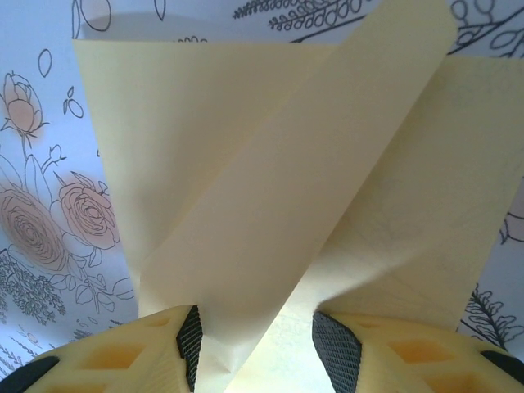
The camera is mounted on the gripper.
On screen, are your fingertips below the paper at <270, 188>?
yes
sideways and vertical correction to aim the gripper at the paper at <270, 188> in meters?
right by 0.000, then up by 0.043
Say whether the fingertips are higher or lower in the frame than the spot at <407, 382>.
higher
